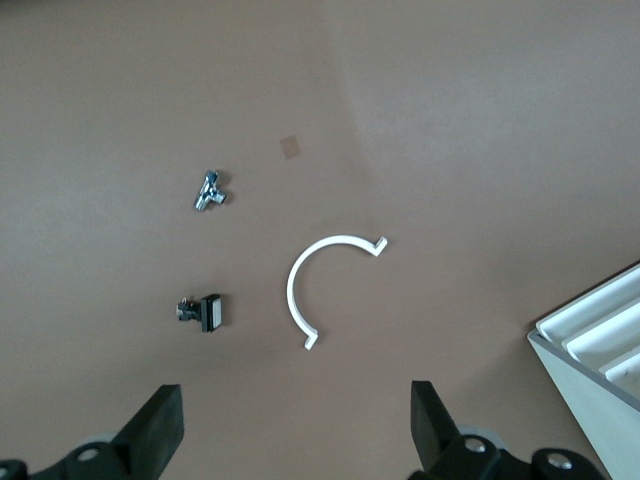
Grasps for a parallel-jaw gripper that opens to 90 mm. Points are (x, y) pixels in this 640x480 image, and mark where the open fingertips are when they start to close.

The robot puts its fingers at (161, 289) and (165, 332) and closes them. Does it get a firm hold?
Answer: No

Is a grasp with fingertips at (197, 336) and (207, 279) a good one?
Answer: Yes

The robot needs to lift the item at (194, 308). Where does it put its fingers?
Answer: [[206, 285], [209, 337]]

